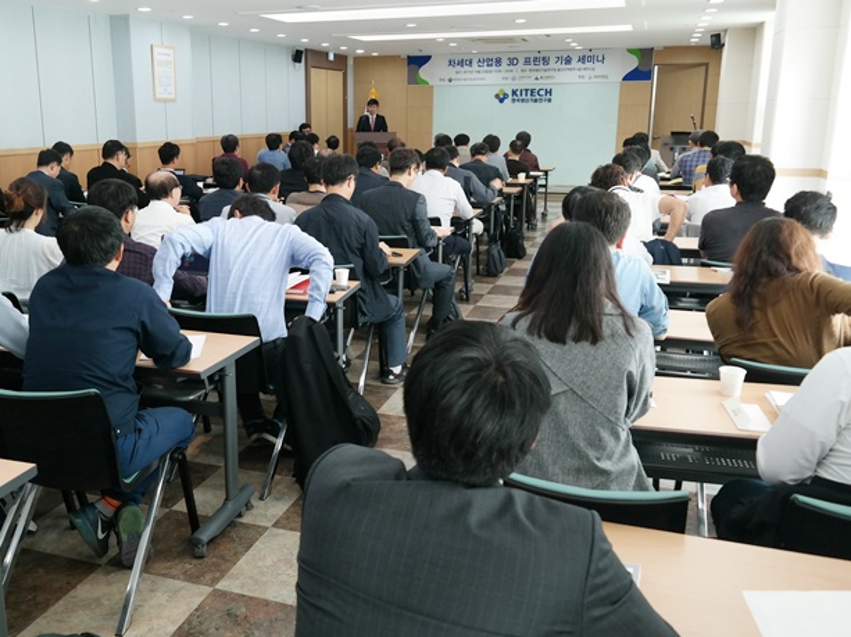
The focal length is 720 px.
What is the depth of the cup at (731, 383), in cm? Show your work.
Opposite edges: (732, 365), (732, 398)
Physical size ≈ 9.9 cm
Size in pixels = 398 - 365 = 33 px
Distance = focal length * physical size / size in pixels = 720 * 9.9 / 33 = 216.0 cm
